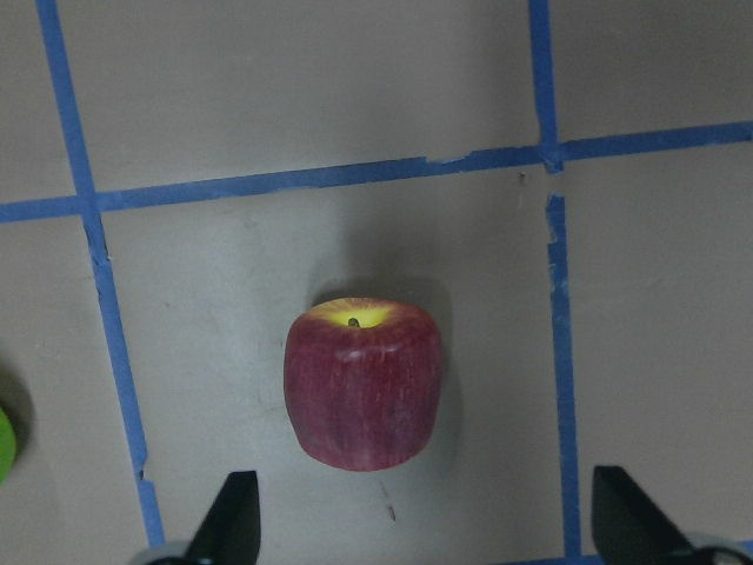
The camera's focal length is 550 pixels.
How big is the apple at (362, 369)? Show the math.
Actual span ≈ 8.3 cm
Endpoints: (362, 298), (362, 470)
Span in pixels = 470 - 298 = 172 px
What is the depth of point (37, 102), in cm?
27.3
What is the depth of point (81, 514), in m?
0.320
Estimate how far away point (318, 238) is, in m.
0.287
